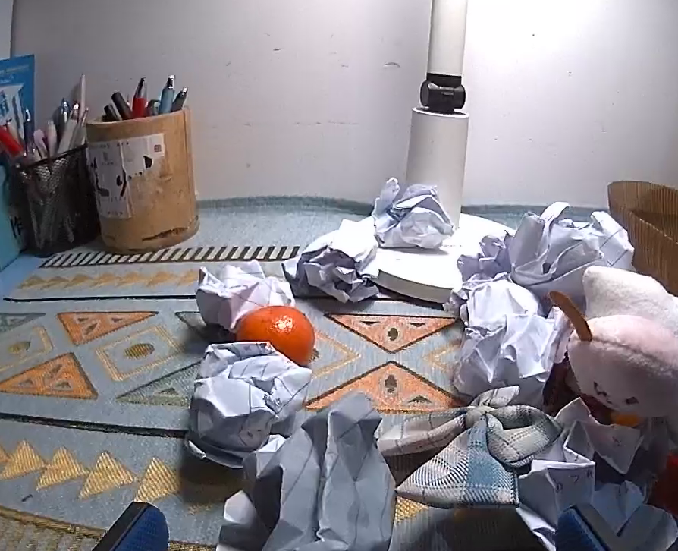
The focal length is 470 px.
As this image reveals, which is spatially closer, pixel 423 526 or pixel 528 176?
pixel 423 526

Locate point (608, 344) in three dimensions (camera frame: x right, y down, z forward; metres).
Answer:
(0.082, 0.018, 0.125)

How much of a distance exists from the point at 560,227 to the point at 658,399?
12.3cm

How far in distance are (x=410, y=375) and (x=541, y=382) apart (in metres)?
0.07

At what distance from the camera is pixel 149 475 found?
0.18 m

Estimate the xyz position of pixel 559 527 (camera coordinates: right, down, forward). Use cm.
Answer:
(5.4, 5.9, 9.2)

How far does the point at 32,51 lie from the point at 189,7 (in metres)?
0.19

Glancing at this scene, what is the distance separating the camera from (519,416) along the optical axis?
149 mm

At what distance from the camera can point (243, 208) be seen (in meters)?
0.47

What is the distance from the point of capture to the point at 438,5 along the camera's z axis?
0.31 meters

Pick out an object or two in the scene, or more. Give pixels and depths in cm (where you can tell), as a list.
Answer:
- mesh pen cup (50, 196)
- white lamp (441, 155): 35.3 cm
- plaid bow (471, 458): 13.4 cm
- crumpled paper ball (315, 527): 9.9 cm
- bamboo pen holder (145, 177): 36.3 cm

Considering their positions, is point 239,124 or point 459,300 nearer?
point 459,300

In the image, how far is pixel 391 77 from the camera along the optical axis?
0.41m

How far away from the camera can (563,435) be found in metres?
0.14

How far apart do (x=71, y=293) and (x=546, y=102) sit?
45.2 centimetres

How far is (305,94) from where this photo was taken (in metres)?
0.42

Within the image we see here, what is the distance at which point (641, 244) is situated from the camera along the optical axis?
0.29m
